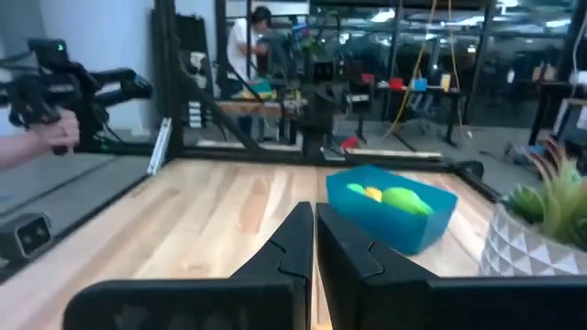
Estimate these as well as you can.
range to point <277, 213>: 533 mm
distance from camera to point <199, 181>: 658 mm
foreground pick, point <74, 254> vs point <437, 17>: point <74, 254>
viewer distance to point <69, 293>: 332 mm
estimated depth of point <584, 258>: 229 mm
